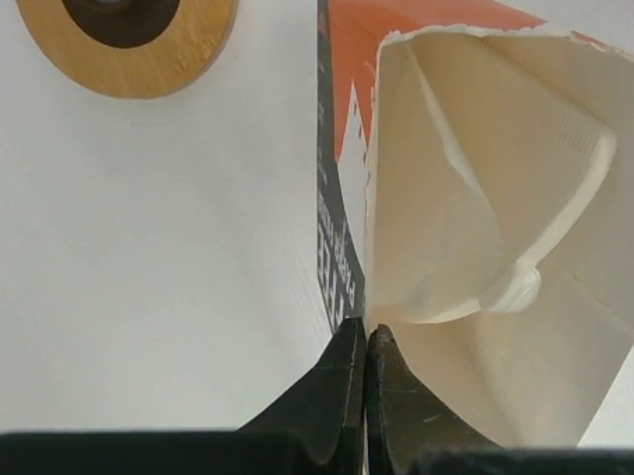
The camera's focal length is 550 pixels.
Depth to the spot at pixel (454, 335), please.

19.1 cm

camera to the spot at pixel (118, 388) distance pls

36.8 cm

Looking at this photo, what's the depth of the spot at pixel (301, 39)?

29.3 cm

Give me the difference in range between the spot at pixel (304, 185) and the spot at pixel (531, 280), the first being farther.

15.6 cm

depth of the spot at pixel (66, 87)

32.6 cm

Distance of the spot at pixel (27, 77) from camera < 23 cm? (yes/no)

No

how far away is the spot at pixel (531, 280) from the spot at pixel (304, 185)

17.6 cm

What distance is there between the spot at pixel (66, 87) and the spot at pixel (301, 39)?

13.9 cm

